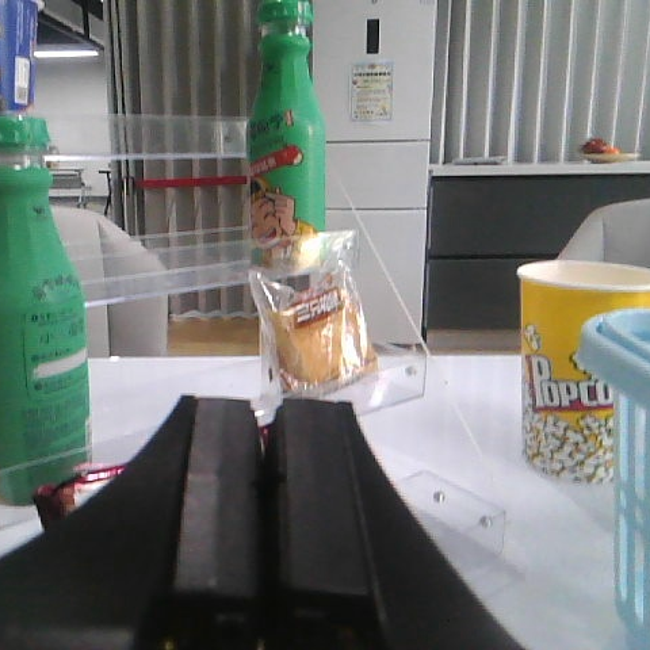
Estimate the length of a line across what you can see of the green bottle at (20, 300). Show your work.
True span ≈ 19.5 cm
Edges: (10, 116), (32, 495)
Span in the image = √((32 - 10)² + (495 - 116)²) = 380 px
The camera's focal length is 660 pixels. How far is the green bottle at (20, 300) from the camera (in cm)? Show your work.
Depth = focal length · true span / span in the image = 660 · 19.5 / 380 = 33.9 cm
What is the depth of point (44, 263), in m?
0.349
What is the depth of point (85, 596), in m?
0.065
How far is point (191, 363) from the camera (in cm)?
91.9
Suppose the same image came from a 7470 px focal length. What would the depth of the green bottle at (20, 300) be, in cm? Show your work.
Depth = focal length · true span / span in the image = 7470 · 19.5 / 380 = 383.3 cm
